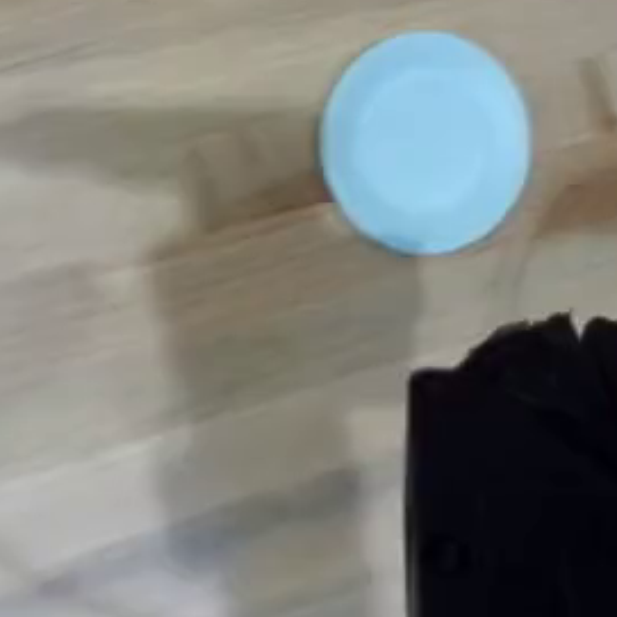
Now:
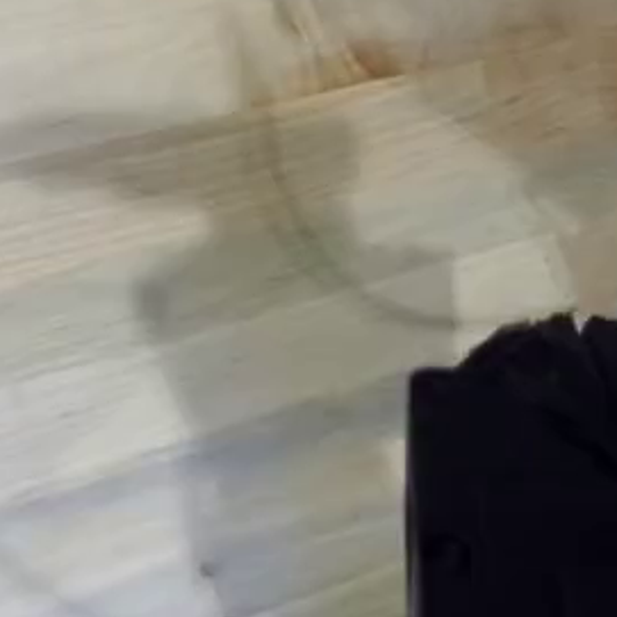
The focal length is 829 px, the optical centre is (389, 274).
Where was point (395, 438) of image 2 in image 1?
[343, 525]
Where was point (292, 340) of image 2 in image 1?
[249, 438]
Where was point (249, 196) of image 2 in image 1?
[210, 309]
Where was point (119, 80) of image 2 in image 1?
[91, 207]
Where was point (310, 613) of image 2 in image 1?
out of view
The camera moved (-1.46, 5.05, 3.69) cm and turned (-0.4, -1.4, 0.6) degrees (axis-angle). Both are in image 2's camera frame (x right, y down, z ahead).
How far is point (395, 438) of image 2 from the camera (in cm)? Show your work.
Same point in image 1: (343, 525)
Lens distortion: small
Corrected for the turn = (343, 525) rotated by (0.4, 1.4, -0.6) degrees = (366, 519)
Parallax in y = 519 − 438 = 81 px
Pixels from centre = 519 − 274 = 245 px
Depth = (focal length × move down − pixels from centre × move ahead) / parallax = (829 × 5.05 − 245 × 3.69) / 81 = (4186.45 − 904.05) / 81 = 3282.4 / 81 = 40.5 cm
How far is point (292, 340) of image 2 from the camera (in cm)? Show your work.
Same point in image 1: (249, 438)
Lens distortion: small
Corrected for the turn = (249, 438) rotated by (0.4, 1.4, -0.6) degrees = (272, 433)
Parallax in y = 433 − 340 = 93 px
Pixels from centre = 433 − 274 = 159 px
Depth = (focal length × move down − pixels from centre × move ahead) / parallax = (829 × 5.05 − 159 × 3.69) / 93 = (4186.45 − 586.71) / 93 = 3599.74 / 93 = 38.7 cm
